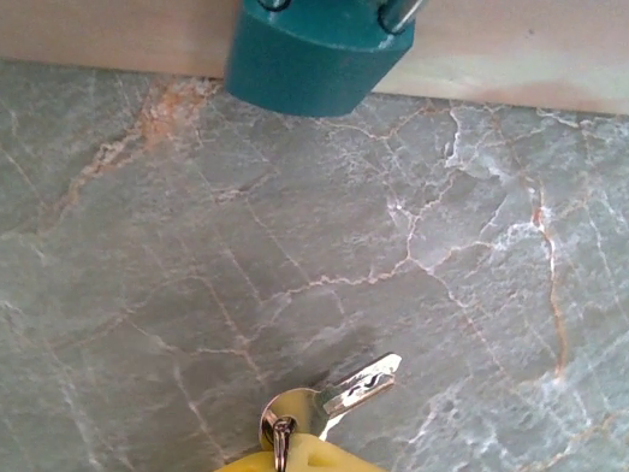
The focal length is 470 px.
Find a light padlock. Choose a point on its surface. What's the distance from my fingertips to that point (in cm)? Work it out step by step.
Where the fingertips would meet: pixel (281, 465), depth ≈ 9.4 cm
Light padlock: pixel (316, 48), depth ≈ 6.4 cm
Forward = object depth - fingertip depth = 6.4 - 9.4 = -3.0 cm
Right of the fingertips ≈ 0.4 cm
Down from the fingertips ≈ -6.8 cm
Total distance = sqrt(forward^2 + right^2 + down^2) = sqrt((-3.0)^2 + 0.4^2 + (-6.8)^2) = 7.4 cm
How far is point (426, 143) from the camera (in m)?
0.104
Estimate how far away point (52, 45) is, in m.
0.088
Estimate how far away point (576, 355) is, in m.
0.106
